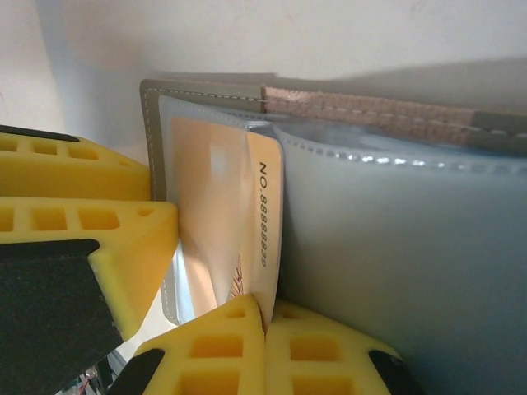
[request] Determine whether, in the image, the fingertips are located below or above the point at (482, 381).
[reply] Above.
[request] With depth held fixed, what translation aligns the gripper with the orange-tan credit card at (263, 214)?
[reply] Left 0.001 m; up 0.034 m.
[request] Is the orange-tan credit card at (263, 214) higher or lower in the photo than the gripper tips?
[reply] Higher.
